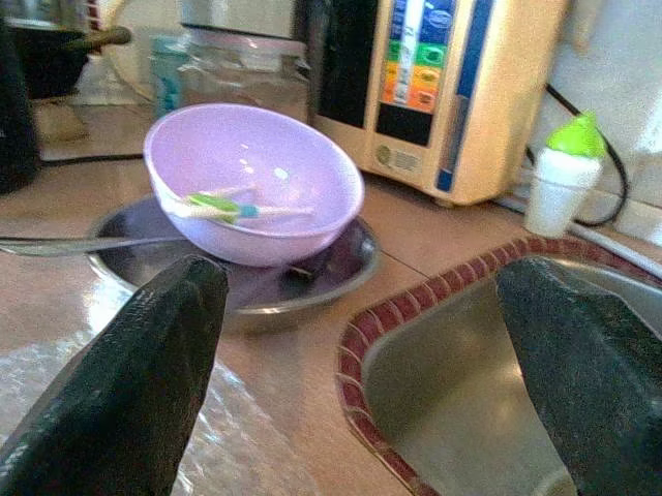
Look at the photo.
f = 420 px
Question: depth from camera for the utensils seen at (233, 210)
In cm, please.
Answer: Depth: 22.6 cm.

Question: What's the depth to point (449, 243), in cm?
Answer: About 37.2 cm from the camera.

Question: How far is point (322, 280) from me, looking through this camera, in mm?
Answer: Around 281 mm.

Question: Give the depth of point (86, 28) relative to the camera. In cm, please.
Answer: About 51.8 cm from the camera.

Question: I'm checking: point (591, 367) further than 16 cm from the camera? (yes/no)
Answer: No

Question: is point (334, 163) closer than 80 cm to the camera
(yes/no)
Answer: Yes

